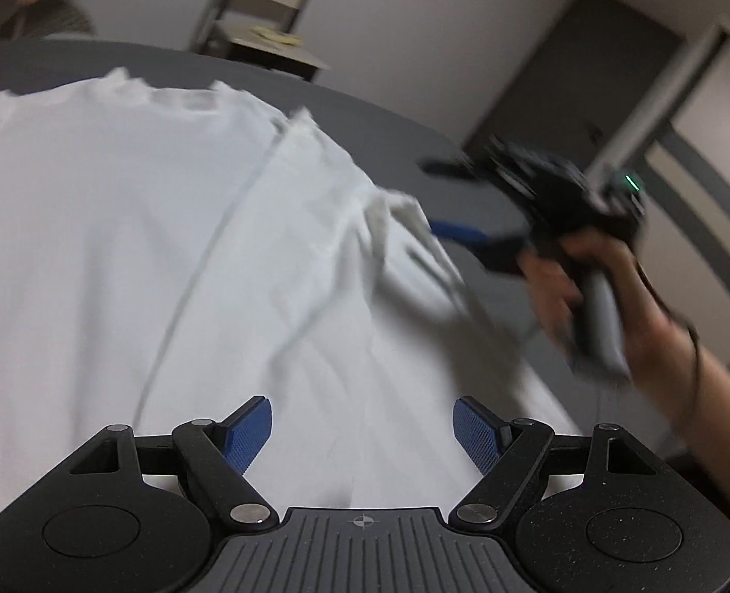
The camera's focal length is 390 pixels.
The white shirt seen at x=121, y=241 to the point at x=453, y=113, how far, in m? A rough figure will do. 2.70
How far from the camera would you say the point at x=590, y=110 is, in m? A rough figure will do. 1.99
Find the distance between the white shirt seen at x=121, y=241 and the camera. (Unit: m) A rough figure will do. 0.20
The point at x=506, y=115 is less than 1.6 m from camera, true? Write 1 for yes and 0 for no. 0
